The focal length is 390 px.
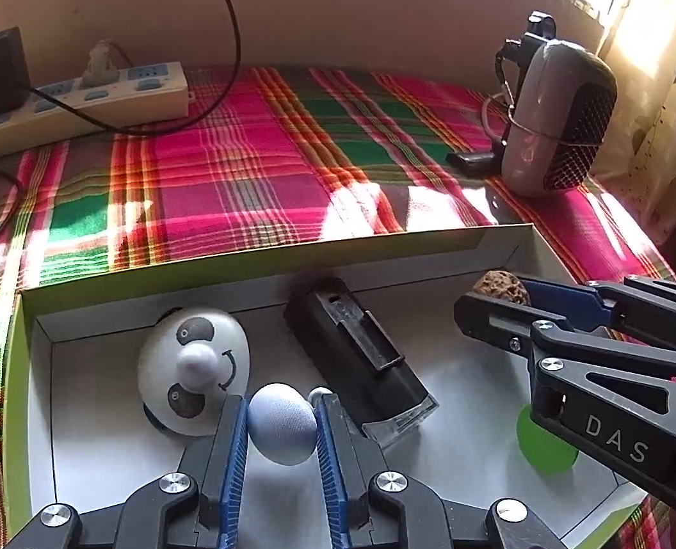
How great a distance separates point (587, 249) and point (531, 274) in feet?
0.41

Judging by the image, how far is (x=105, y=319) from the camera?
0.13 metres

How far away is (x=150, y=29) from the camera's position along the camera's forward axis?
29.6 cm

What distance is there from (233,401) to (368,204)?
15.4cm

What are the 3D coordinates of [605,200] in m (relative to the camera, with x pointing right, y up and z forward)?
(0.302, 0.087, 0.362)

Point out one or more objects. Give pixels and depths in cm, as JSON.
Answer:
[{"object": "power strip", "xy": [56, 112], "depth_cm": 21.4}, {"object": "white tray", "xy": [40, 414], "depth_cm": 10.0}]

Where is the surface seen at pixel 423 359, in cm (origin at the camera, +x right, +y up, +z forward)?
(3.8, -3.6, 16.6)

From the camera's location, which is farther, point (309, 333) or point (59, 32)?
point (59, 32)

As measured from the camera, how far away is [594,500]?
135 mm

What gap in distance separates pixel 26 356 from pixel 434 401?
5.72 inches

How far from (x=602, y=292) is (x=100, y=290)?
0.662 feet

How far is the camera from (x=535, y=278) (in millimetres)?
167

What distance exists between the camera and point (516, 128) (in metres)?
0.26

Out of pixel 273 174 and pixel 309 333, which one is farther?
pixel 273 174

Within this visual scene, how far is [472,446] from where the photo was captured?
0.14m

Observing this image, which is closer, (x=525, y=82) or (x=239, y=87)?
(x=525, y=82)

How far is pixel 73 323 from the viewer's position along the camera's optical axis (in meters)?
0.12

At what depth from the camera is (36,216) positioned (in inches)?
6.89
